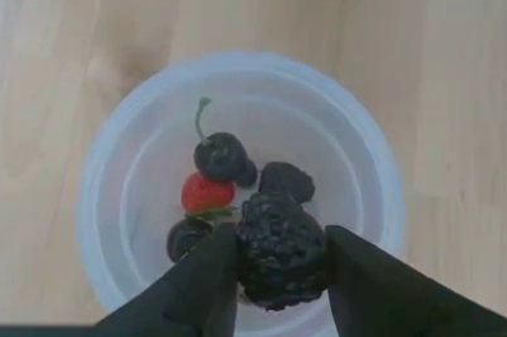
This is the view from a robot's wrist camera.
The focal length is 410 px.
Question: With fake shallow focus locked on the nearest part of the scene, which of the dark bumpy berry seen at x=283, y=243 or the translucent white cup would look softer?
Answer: the translucent white cup

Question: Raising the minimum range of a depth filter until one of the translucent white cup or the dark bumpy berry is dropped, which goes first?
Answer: the dark bumpy berry

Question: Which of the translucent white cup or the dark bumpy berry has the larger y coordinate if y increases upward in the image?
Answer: the translucent white cup

